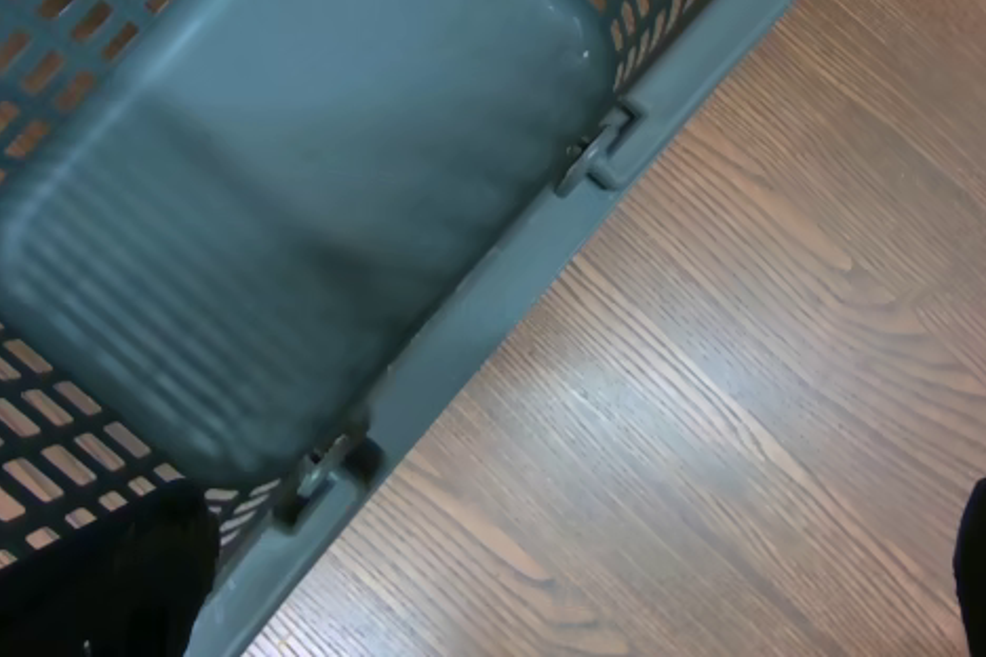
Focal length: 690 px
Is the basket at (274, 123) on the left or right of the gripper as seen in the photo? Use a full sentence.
To reach the basket at (274, 123), the hand has to go left.
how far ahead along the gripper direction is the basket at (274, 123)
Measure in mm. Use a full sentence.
Counting only the direction the gripper points, the basket at (274, 123) is ahead of the jaw tips by 361 millimeters.
